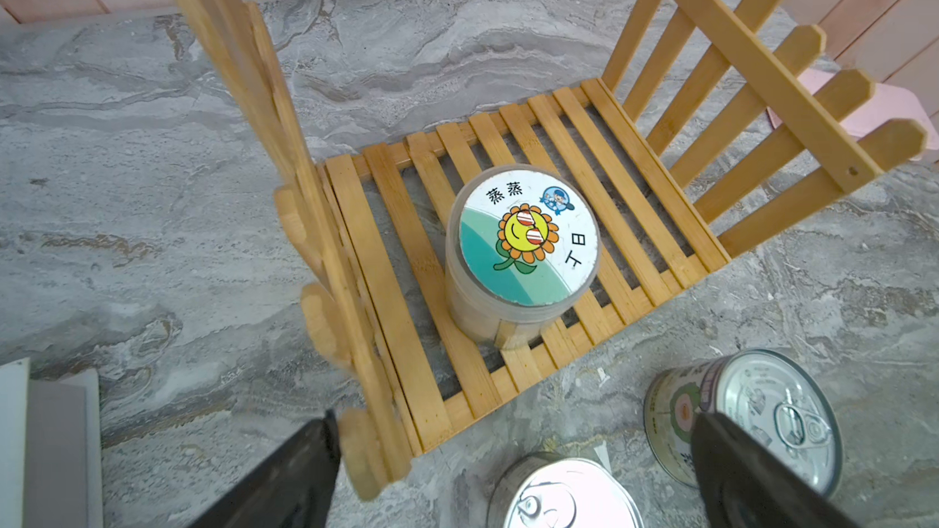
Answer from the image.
the sunflower-sticker lid width, estimated:
7.4 cm
the sunflower-sticker lid depth (from camera):
19.8 cm
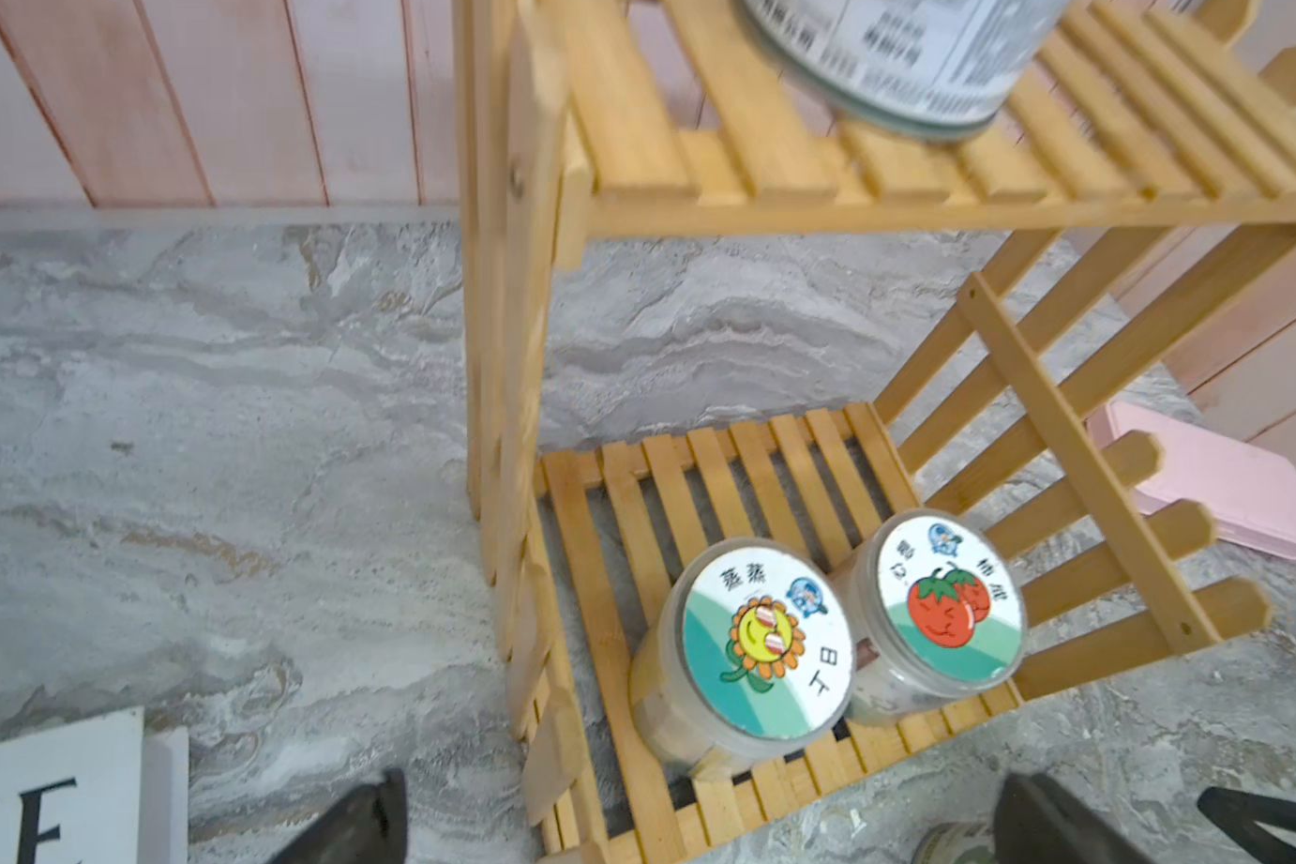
the book located at (0,861) depth (from camera):
21.4 cm
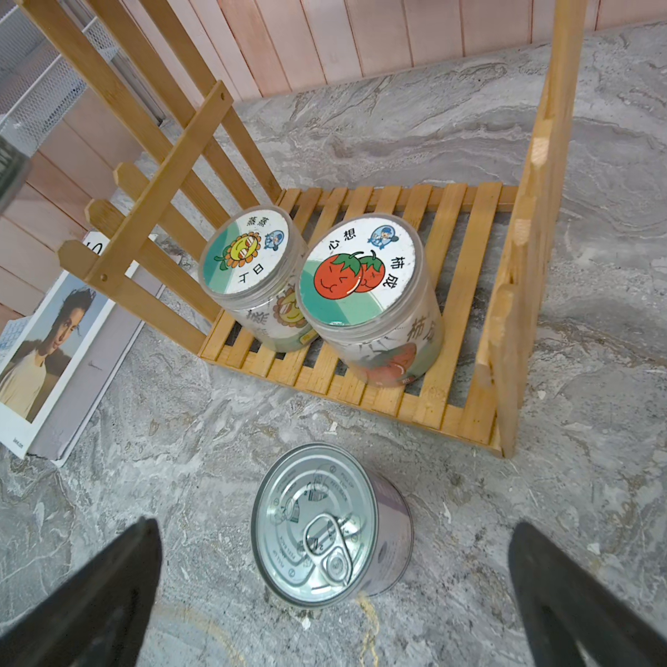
the sunflower jar located at (252,258) depth (from camera):
27.4 cm
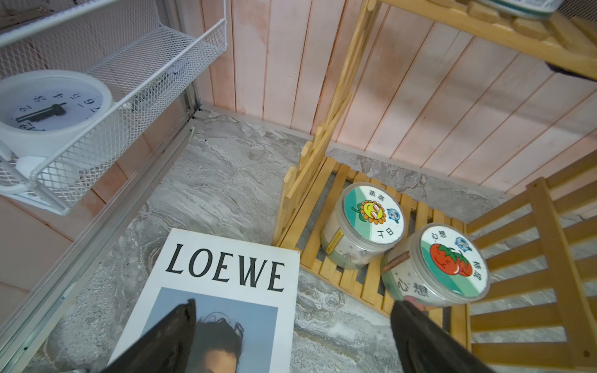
the jar located at (363,229) depth (from camera):
23.3 cm
